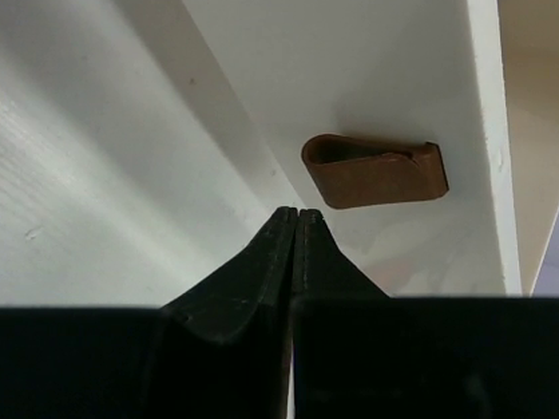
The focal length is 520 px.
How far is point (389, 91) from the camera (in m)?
0.119
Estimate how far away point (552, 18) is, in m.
0.273
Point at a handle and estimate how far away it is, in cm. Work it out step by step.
Pixel: (375, 172)
Edge pixels: (311, 174), (441, 160)
Size in the image = √((441 - 311)² + (174 - 160)²) = 131 px
Physical size ≈ 3.5 cm
Depth = focal length × physical size / size in the image = 520 × 3.5 / 131 = 13.9 cm
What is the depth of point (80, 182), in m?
0.198
